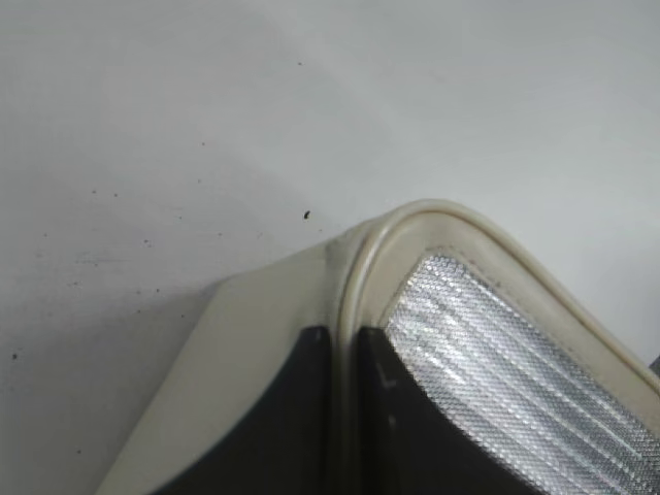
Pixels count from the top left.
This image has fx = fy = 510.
Estimate depth: pixel (x=26, y=90).
About 226 millimeters

Which one is deeper in the image, pixel (x=23, y=235) or pixel (x=364, y=429)?
Pixel (x=23, y=235)

depth from camera for pixel (x=514, y=17)
About 354 millimeters

Depth of pixel (x=272, y=187) from the viewer?
About 262 millimeters

Is it the case that pixel (x=504, y=192) is closer to the camera than pixel (x=443, y=456)? Answer yes or no.
No

